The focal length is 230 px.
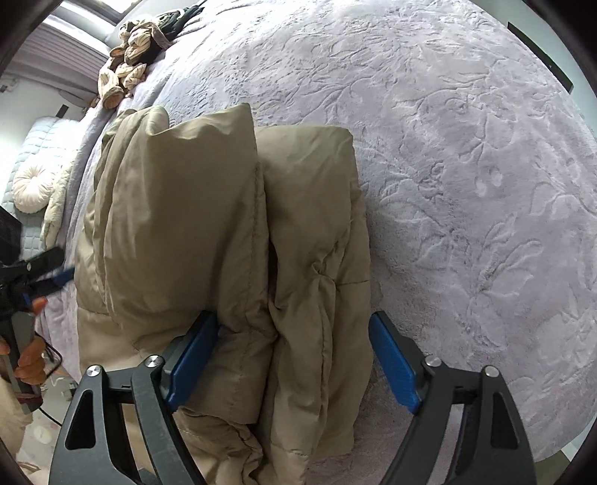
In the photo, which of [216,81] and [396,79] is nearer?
[396,79]

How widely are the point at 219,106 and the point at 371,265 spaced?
0.955 ft

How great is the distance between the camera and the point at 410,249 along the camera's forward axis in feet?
0.497

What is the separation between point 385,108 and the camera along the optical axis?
0.163 meters

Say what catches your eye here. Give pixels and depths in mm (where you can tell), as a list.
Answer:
- lilac embossed bedspread (466, 187): 131 mm
- tan puffer jacket (224, 231)

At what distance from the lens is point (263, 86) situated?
0.235 metres

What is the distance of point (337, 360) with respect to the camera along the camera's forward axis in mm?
133

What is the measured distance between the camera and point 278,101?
22.1cm

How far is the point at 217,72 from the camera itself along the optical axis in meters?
0.294

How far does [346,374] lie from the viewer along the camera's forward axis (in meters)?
0.133

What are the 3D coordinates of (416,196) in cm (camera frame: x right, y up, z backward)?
(9.5, 4.4, -15.2)

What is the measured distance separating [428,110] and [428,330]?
182 millimetres

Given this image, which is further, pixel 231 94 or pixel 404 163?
pixel 231 94

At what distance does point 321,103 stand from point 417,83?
0.102 m

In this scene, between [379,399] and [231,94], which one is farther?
[231,94]

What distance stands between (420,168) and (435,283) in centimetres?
8.9

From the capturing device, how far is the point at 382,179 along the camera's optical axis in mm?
165

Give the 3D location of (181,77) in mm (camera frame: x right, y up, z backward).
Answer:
(-247, 398, -353)
